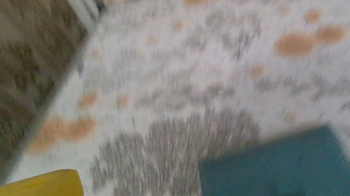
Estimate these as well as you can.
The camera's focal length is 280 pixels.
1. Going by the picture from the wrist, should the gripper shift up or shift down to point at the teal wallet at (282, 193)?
Looks like down.
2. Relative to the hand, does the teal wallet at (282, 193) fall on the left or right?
I'd say right.
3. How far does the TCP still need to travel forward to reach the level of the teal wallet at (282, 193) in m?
Around 0.062 m forward.
